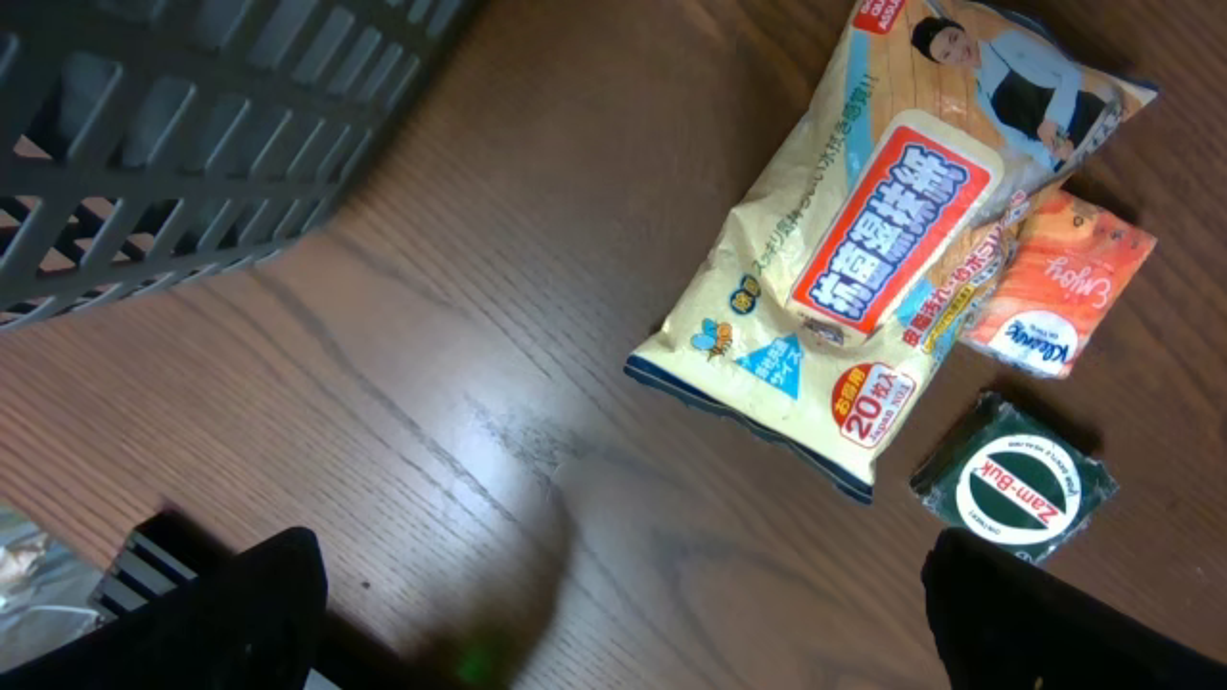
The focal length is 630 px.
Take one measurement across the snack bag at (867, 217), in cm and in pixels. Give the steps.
Physical size ≈ 10.6 cm
Edge pixels: (775, 158), (983, 292)
Apparent size = √((983 − 775)² + (292 − 158)²) = 247 px
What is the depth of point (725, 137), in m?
0.298
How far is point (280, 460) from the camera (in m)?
0.349
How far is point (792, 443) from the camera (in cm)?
29.2
